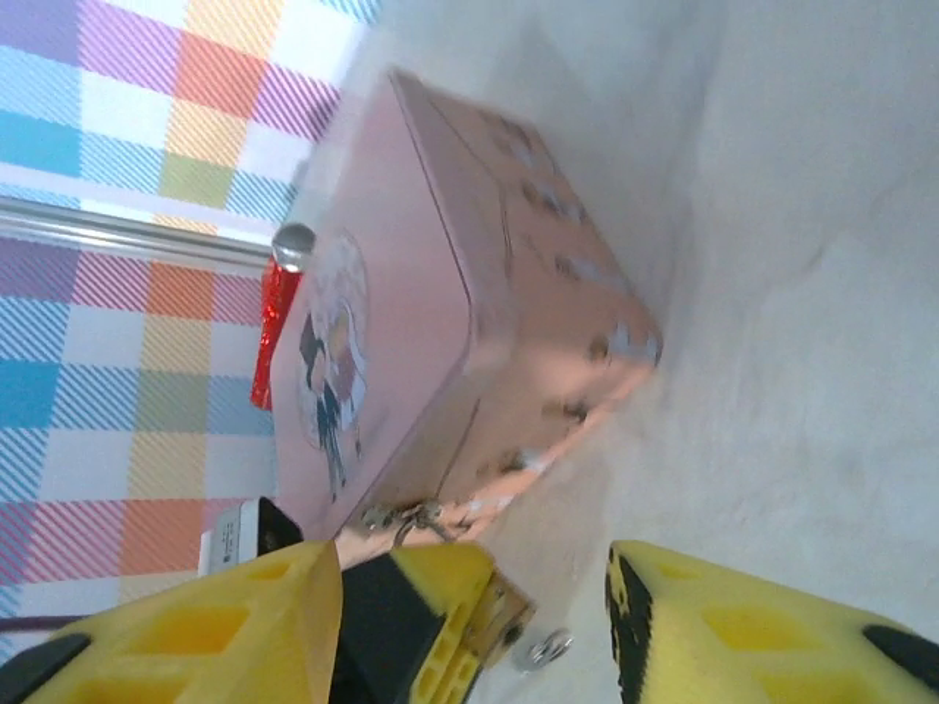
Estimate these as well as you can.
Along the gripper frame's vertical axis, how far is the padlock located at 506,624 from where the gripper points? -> down 11.2 cm
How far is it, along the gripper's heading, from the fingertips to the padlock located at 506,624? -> 8.0 cm
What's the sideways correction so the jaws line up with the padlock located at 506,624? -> right 1.5 cm
